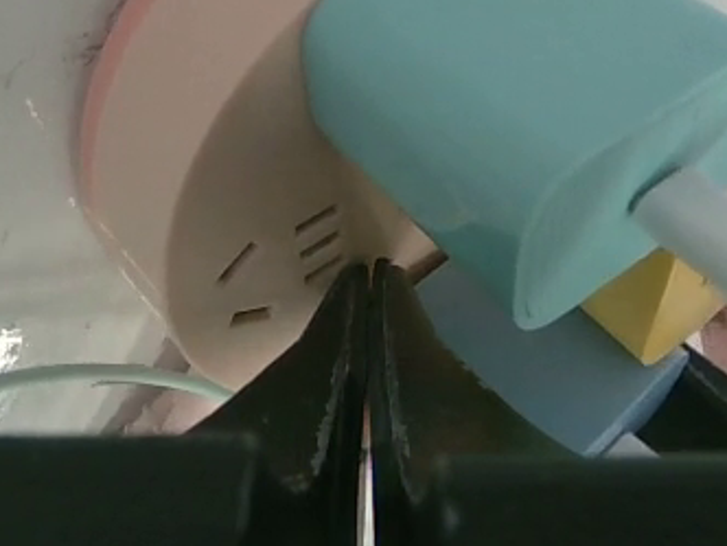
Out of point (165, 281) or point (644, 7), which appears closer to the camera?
point (644, 7)

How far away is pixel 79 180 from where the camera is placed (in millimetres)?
139

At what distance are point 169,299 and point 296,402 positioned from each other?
43mm

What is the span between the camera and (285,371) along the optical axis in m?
0.10

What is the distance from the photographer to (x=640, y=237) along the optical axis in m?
0.10

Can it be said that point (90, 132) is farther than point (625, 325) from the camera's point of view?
No

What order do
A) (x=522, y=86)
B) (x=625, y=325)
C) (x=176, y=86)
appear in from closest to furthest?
(x=522, y=86)
(x=176, y=86)
(x=625, y=325)

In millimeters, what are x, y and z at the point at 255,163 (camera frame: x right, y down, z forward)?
(-15, -15, 118)

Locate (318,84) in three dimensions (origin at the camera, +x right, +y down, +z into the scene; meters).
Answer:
(-0.006, -0.025, 0.111)

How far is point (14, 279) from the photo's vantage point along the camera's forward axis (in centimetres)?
14.6

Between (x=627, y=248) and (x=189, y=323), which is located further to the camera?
(x=189, y=323)

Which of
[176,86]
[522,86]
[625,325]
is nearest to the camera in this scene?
[522,86]

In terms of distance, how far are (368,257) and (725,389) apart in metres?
0.07

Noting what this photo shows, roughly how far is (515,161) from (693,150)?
0.02 m

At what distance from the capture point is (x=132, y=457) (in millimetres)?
34

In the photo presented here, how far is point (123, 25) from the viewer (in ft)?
0.40

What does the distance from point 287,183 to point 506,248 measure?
4.4 cm

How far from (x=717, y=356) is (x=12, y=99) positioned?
1.169ft

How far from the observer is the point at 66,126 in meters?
0.13

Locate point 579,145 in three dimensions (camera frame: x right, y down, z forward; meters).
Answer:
(0.022, -0.013, 0.087)

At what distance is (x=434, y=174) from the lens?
0.10 metres

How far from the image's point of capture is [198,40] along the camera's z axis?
112mm

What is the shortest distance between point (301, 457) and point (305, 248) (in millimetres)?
67
